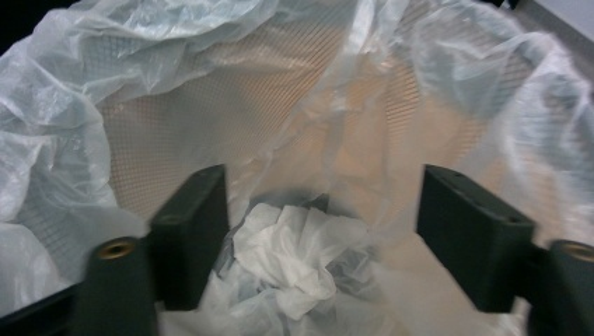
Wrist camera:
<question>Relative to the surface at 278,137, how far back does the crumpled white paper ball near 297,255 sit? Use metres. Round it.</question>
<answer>0.05</answer>
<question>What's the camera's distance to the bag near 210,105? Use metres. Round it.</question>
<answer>0.23</answer>
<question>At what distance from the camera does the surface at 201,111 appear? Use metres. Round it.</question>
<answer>0.23</answer>
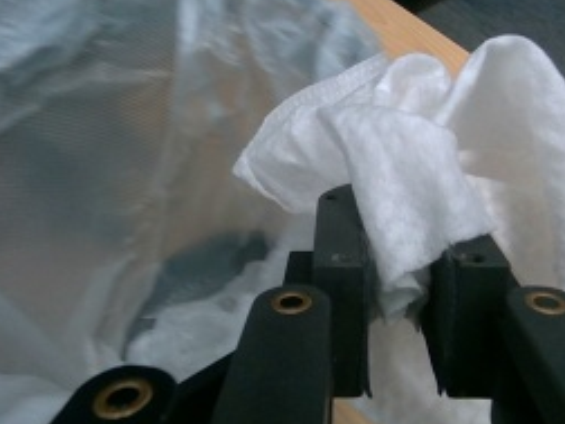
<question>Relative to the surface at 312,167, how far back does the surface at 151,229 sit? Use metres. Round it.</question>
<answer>0.29</answer>
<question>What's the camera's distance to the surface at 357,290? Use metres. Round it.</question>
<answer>0.08</answer>
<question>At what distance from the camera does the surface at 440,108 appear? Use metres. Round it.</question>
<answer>0.11</answer>
